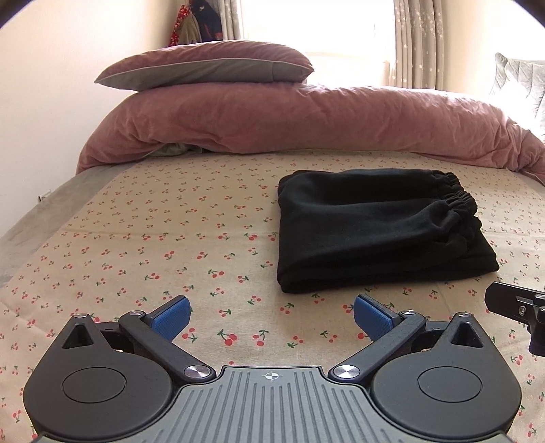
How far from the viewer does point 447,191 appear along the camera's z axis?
0.307 m

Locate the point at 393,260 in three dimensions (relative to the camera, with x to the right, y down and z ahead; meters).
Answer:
(0.116, 0.025, 0.228)

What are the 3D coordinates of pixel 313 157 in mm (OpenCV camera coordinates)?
(92, -182, 577)

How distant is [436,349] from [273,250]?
9.68 inches

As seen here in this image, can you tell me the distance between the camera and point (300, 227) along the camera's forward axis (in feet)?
0.935

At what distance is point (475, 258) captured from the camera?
8.74 inches

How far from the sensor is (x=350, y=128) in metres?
0.547

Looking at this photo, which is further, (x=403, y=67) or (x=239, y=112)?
(x=403, y=67)

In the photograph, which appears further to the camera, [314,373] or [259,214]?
[259,214]

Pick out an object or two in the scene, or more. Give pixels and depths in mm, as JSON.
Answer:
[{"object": "bed", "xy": [136, 239], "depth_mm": 328}, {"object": "folded black pants", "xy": [378, 235], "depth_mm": 254}]

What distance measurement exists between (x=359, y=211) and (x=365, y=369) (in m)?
0.256

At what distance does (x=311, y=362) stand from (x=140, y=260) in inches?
9.33

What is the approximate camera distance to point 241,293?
0.246m

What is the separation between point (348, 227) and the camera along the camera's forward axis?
27.5 cm

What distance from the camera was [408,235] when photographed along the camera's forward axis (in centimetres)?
23.7

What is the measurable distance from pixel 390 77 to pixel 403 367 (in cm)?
255.4

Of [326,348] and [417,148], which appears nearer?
[326,348]

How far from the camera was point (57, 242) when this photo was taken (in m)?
0.321
